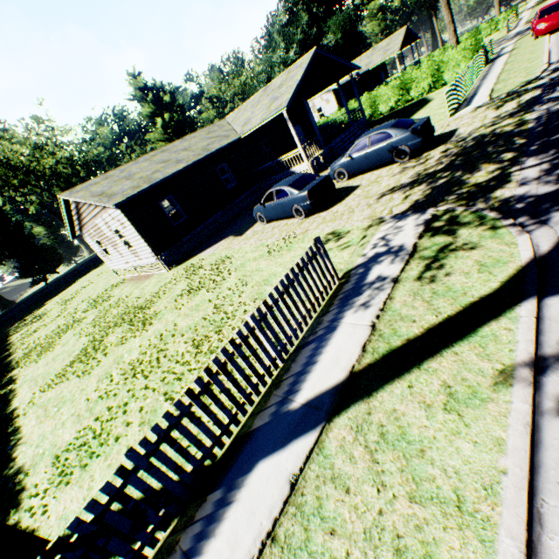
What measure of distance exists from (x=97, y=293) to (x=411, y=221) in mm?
24177

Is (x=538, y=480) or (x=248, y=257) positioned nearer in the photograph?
(x=538, y=480)

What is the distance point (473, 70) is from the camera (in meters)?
18.7

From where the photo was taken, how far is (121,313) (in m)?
14.1

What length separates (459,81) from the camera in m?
15.9

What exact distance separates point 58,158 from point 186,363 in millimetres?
49394

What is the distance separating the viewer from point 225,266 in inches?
473

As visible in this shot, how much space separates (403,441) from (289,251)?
24.5 ft

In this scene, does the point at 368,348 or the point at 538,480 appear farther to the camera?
the point at 368,348

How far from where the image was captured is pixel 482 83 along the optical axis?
55.7ft

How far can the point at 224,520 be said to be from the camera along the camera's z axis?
3500 mm

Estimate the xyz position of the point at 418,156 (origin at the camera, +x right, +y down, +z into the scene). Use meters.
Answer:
(5.86, -5.17, 11.77)

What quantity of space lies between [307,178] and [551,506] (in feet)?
38.4

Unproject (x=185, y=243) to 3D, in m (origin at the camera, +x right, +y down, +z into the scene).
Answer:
(-5.92, -2.29, 17.62)

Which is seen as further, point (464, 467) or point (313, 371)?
point (313, 371)

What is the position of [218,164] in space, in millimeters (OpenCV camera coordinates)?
(-4211, -7968, 19391)

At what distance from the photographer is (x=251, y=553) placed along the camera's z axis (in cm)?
307

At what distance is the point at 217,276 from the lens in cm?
1158

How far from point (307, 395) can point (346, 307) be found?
2068 mm

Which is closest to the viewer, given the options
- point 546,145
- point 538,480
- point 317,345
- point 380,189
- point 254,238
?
point 538,480

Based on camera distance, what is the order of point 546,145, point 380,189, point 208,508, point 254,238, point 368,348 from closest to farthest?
point 208,508
point 368,348
point 546,145
point 380,189
point 254,238

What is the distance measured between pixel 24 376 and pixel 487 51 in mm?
38532

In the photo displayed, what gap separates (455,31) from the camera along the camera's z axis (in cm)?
2277
